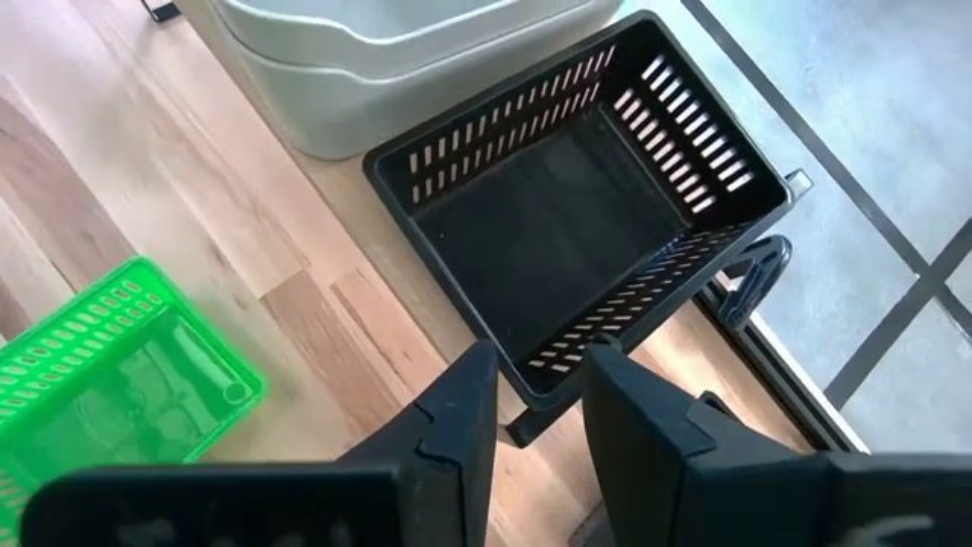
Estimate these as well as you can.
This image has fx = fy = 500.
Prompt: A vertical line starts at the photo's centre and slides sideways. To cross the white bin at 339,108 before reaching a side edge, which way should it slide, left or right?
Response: left

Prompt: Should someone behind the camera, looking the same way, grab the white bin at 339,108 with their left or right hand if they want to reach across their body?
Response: right

